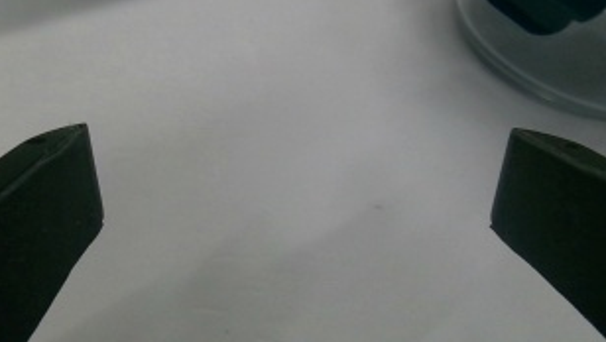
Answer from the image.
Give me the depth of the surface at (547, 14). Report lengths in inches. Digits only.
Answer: 6.7
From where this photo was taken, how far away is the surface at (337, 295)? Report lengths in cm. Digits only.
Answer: 13.5
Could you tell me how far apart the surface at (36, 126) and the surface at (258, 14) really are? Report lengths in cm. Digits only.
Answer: 11.1
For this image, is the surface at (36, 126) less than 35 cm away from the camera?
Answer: yes
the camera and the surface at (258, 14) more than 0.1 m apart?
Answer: yes
